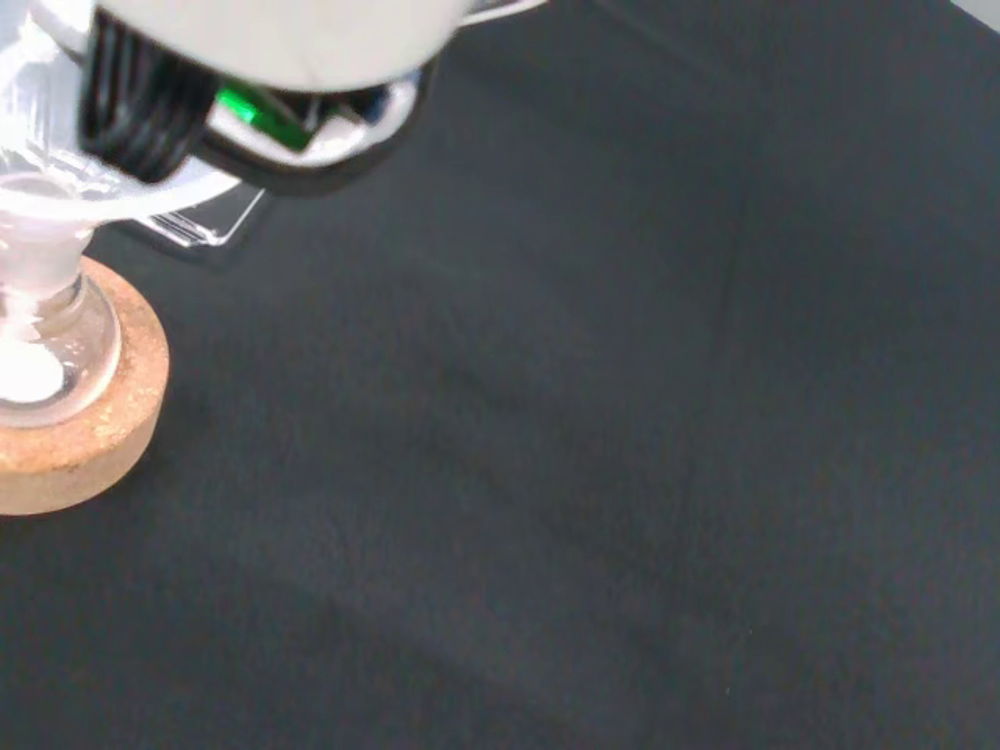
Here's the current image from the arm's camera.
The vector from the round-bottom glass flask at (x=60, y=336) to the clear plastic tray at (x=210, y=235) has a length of 10.7 cm.
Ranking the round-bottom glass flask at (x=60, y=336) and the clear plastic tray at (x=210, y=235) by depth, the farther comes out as the clear plastic tray.
